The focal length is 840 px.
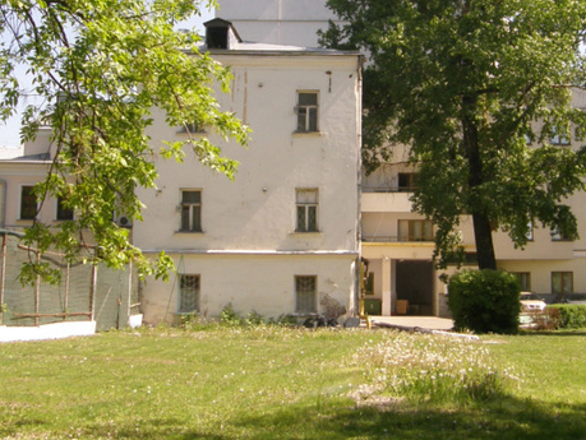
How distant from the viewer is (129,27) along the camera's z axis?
34.0ft

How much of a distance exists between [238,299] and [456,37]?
13026 millimetres

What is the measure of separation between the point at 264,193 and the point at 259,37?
73.2 ft

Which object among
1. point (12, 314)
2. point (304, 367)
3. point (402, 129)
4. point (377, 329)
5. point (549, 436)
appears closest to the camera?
point (549, 436)

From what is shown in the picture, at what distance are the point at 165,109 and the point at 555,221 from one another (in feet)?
77.1

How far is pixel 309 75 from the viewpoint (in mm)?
32873

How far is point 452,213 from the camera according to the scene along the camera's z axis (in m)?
32.2

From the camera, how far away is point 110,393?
12.6 metres

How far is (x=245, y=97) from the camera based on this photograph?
33026 mm

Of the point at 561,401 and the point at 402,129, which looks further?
the point at 402,129

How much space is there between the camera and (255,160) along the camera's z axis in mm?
32799

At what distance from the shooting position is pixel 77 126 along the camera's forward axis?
35.0 ft

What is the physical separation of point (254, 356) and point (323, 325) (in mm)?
12907

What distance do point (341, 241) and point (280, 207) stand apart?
8.97 ft

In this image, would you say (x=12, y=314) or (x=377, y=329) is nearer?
(x=12, y=314)

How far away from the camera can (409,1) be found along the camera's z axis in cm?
3367

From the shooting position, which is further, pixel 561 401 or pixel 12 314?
pixel 12 314

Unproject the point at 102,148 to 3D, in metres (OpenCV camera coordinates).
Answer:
(-2.28, -0.86, 10.04)

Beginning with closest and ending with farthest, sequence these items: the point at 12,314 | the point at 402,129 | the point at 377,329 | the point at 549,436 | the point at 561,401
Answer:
the point at 549,436 < the point at 561,401 < the point at 12,314 < the point at 377,329 < the point at 402,129

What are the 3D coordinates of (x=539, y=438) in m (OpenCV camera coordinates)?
(2.58, 2.27, 8.87)

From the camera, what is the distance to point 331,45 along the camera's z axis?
37.7 m

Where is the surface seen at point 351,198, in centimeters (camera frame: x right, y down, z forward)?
(229, -86, 3248)

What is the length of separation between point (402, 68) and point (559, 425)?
2444 cm
